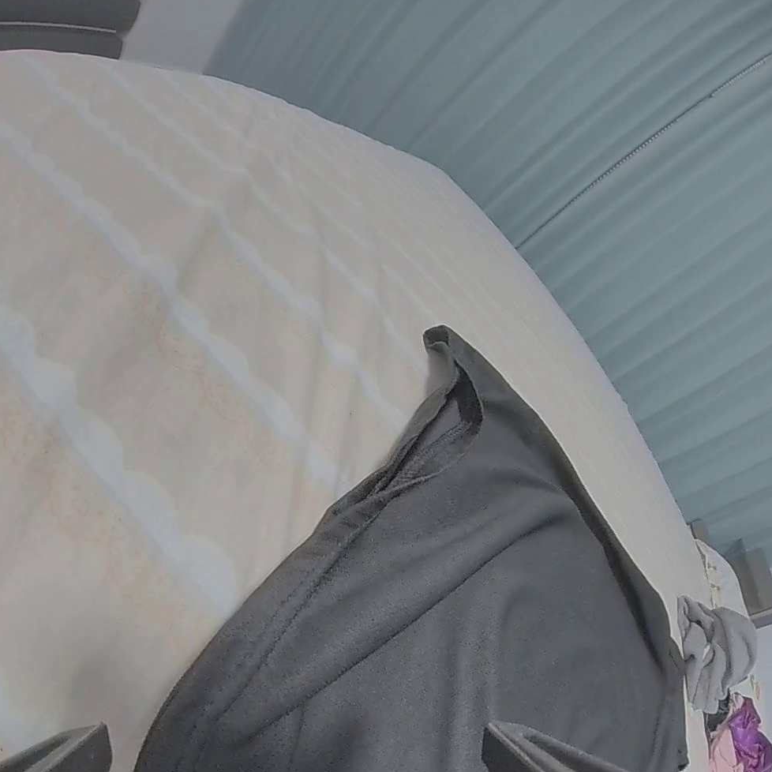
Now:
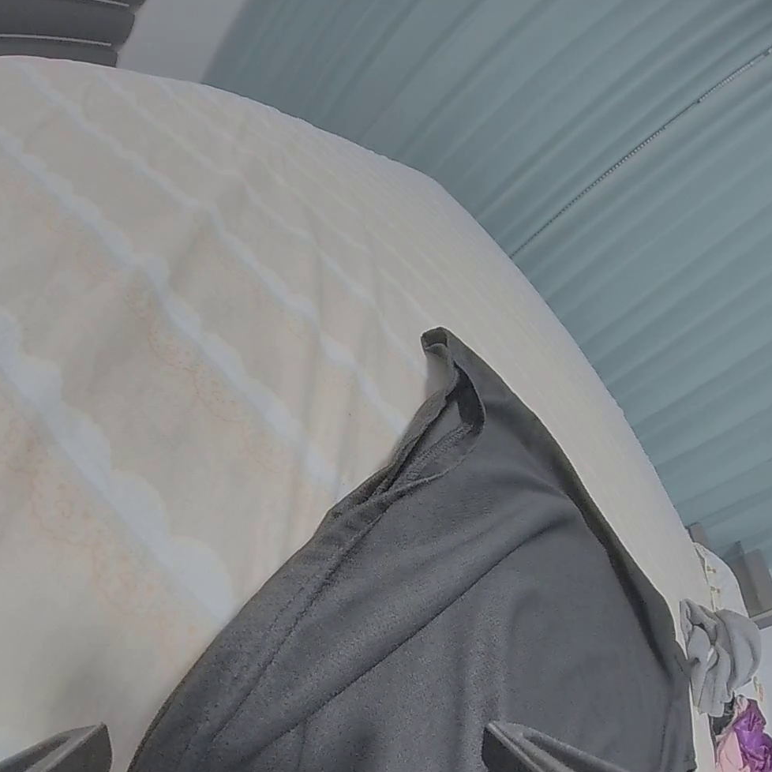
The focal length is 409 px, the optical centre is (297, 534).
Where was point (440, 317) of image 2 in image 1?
[442, 314]
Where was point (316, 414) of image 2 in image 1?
[318, 414]
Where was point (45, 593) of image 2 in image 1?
[63, 587]
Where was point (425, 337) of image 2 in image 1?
[427, 335]
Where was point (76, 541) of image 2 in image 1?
[91, 537]
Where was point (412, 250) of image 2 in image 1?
[417, 245]
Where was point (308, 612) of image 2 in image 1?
[307, 605]
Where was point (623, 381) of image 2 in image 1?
[629, 376]
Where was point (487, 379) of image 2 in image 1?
[487, 376]
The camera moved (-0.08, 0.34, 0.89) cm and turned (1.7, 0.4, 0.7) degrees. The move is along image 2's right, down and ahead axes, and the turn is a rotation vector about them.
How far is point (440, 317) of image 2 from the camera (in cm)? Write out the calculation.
Same point in image 1: (442, 314)
Lens distortion: too large to triangulate
Depth by eye ~ 33.1 cm
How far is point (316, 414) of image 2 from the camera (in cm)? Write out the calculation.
Same point in image 1: (318, 414)
Lens distortion: small
Without the rotation = (318, 414) rotated by (-1.7, -0.4, -0.7) degrees = (314, 427)
Disparity in y = 427 - 414 = 13 px
Pixels from centre = 427 - 534 = -107 px
Depth = (focal length * move down - pixels from centre * move ahead) / disparity = (409 * 0.34 - (-107) * 0.89) / 13 = (139.06 - (-95.23)) / 13 = 234.29 / 13 = 18.0 cm
